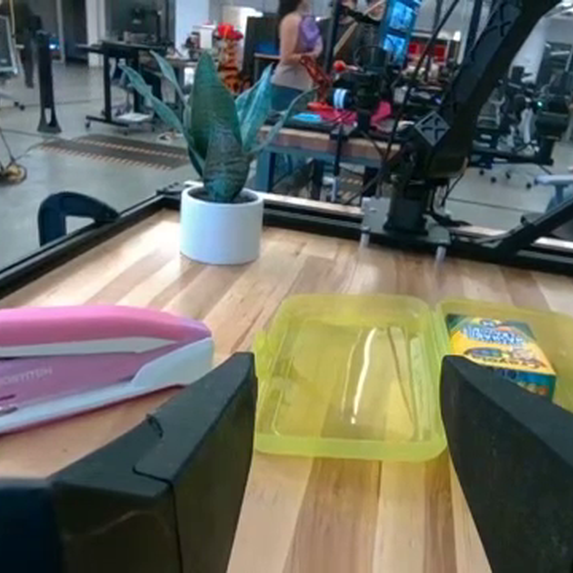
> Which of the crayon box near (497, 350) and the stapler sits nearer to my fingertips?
stapler
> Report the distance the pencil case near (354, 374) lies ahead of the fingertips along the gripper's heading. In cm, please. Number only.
27.7
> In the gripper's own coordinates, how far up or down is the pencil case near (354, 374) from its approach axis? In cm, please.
down 15.3
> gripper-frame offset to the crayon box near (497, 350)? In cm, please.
right 13.2; down 12.3; forward 26.0
